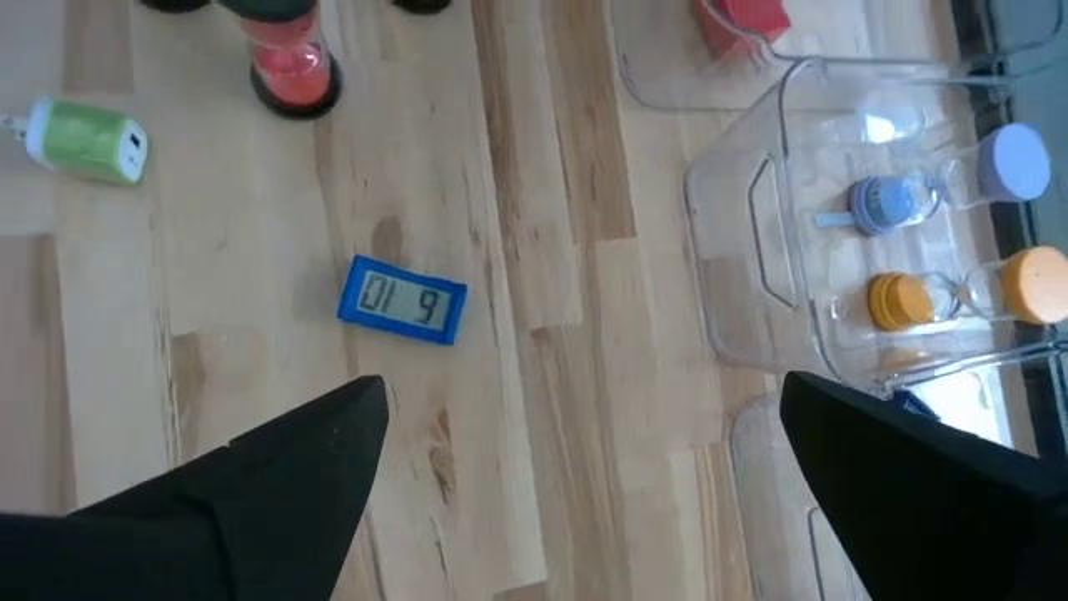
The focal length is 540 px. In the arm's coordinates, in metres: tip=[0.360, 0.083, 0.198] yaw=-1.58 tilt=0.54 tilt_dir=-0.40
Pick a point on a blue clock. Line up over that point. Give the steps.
Blue clock: pixel (403, 301)
Going straight down, the gripper lands at: (482, 380)
Error right in the image ≈ -0.045 m
Error up in the image ≈ 0.043 m
Image right, in the arm's axes = (cos(yaw), sin(yaw)) = (cos(-1.58), sin(-1.58)) = (-0.009, -1.000)
Image up, in the arm's axes = (-sin(yaw), cos(yaw)) = (1.000, -0.009)
Move = error right × image right + error up × image up = -0.045 × (-0.009, -1.000) + 0.043 × (1.000, -0.009) = (0.043, 0.045) m
Target = tip + move = (0.360, 0.083) + (0.043, 0.045) = (0.403, 0.128) m
Distance to move = √(0.043² + 0.045²) = 0.062 m
Lined up already (within 0.02 m)? 0.062 ≥ 0.02, so no
